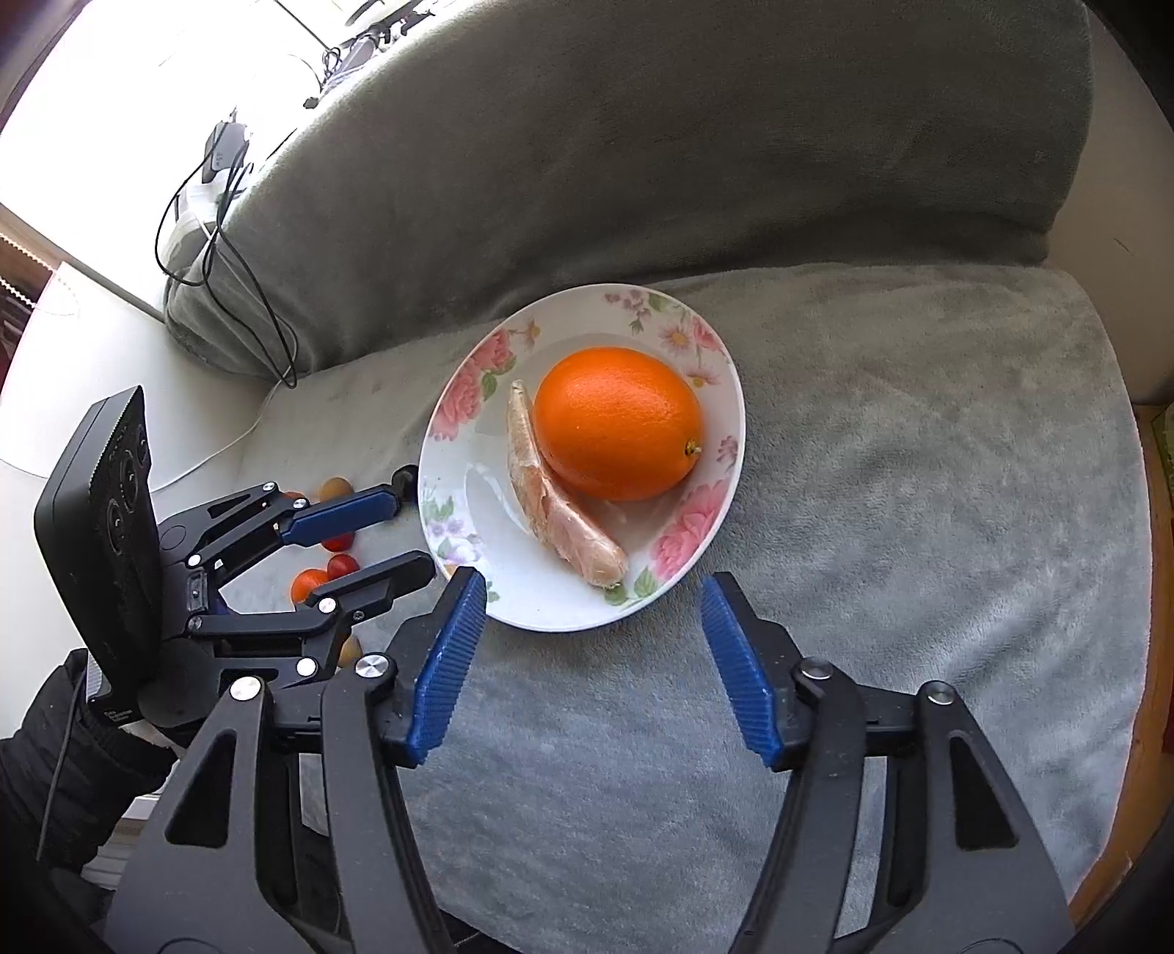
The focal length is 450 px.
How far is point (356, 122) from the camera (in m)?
0.170
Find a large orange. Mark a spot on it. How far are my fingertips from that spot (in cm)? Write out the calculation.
Where the fingertips would meet: pixel (593, 587), depth ≈ 12.9 cm
Large orange: pixel (617, 419), depth ≈ 16.8 cm
Forward = object depth - fingertip depth = 16.8 - 12.9 = 3.9 cm
Right of the fingertips ≈ 0.9 cm
Down from the fingertips ≈ -5.3 cm
Total distance = √(forward² + right² + down²) = √(3.9² + 0.9² + (-5.3)²) = 6.6 cm
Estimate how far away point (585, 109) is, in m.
0.169
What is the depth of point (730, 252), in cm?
23.8
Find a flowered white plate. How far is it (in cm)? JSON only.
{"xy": [470, 511], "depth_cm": 24.2}
